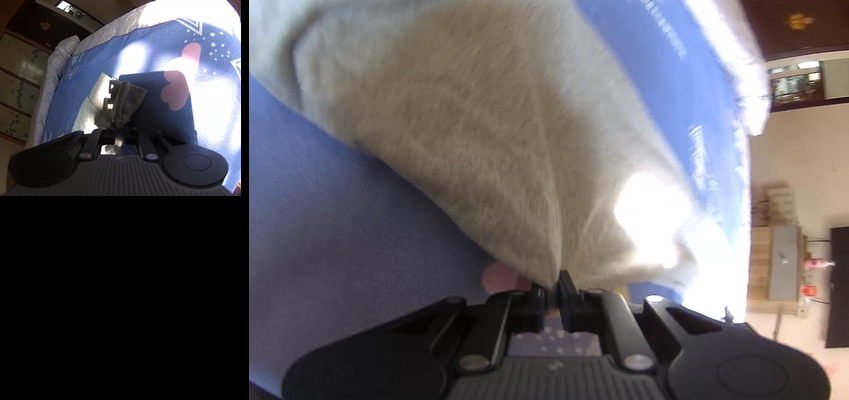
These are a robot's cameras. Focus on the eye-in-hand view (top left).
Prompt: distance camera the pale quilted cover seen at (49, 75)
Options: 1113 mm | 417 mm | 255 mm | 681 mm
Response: 681 mm

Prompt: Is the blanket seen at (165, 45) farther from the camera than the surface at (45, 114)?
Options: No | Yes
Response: No

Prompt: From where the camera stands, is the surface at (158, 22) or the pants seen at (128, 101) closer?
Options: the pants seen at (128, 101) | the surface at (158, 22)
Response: the pants seen at (128, 101)

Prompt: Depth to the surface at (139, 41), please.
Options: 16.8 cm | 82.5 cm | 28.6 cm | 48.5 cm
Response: 16.8 cm

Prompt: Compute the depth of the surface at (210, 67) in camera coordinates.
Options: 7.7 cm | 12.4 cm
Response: 7.7 cm

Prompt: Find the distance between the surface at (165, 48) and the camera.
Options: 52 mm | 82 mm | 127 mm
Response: 127 mm

